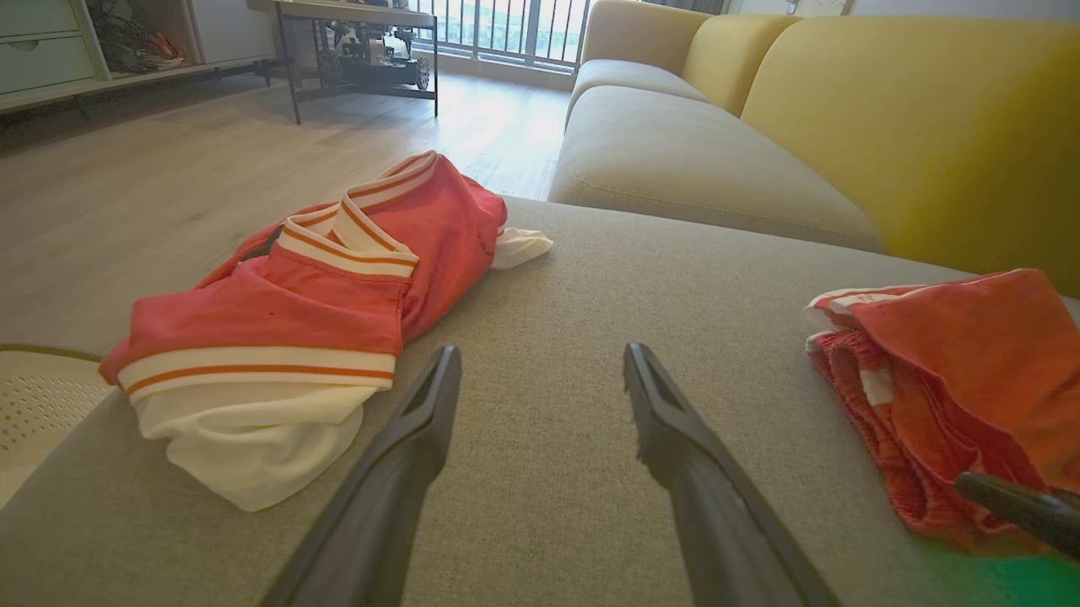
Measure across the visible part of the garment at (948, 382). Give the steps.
Real span ≈ 14.0 cm
Opposite edges: (937, 285), (967, 549)
Span in the image = √((967 − 937)² + (549 − 285)²) = 266 px
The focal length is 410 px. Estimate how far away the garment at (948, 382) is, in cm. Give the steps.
Depth = focal length × real span ÷ span in the image = 410 × 14.0 ÷ 266 = 21.6 cm
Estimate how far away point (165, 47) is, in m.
1.74
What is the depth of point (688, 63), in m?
2.35
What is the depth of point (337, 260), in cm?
23.9
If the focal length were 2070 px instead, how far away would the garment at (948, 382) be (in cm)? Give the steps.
Depth = focal length × real span ÷ span in the image = 2070 × 14.0 ÷ 266 = 108.9 cm
